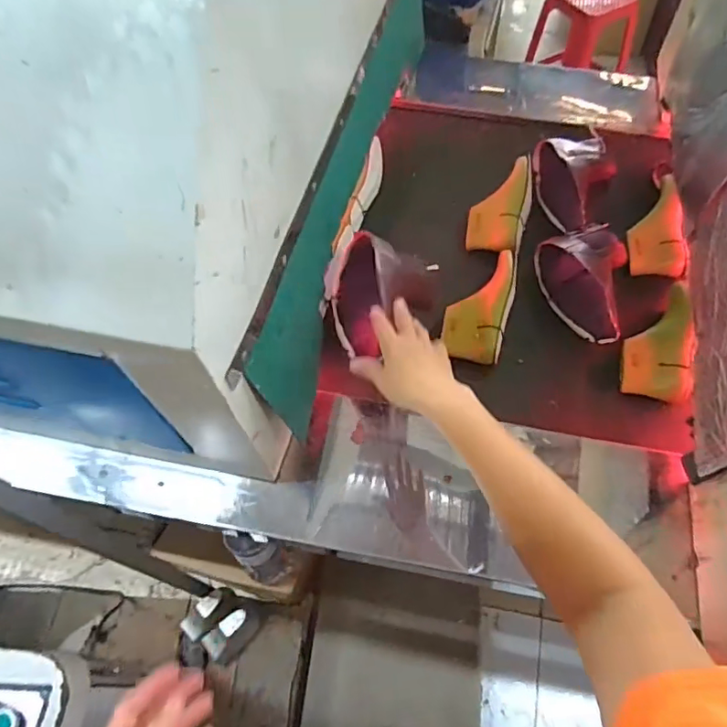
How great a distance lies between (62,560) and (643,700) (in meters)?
1.590

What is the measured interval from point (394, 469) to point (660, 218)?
68.0cm

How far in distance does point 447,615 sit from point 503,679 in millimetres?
192

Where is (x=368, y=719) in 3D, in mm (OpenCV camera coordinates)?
(16, 814, 1210)

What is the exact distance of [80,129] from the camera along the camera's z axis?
454 millimetres

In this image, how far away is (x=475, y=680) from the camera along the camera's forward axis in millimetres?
1243

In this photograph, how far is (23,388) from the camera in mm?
688

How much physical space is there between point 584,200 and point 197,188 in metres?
0.797

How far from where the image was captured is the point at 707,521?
2.210 feet

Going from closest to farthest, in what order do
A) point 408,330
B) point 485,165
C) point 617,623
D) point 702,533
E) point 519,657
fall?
1. point 617,623
2. point 408,330
3. point 702,533
4. point 485,165
5. point 519,657

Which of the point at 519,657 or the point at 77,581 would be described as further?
the point at 77,581

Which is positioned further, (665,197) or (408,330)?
(665,197)

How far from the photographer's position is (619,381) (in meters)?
0.836

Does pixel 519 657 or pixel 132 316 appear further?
pixel 519 657

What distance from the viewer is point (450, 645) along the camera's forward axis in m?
1.282

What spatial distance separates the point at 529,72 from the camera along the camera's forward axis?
1.483 meters

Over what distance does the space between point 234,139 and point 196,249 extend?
4.11 inches

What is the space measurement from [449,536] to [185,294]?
114.9cm

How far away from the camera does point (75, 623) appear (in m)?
1.304

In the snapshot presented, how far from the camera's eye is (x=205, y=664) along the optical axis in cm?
121.0

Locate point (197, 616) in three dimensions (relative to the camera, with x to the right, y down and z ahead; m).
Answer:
(-0.369, 0.575, 1.236)

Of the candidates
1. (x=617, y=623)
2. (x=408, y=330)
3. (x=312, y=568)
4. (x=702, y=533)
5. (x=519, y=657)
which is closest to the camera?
(x=617, y=623)

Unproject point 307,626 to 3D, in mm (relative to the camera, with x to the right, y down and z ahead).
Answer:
(-134, 656, 1334)
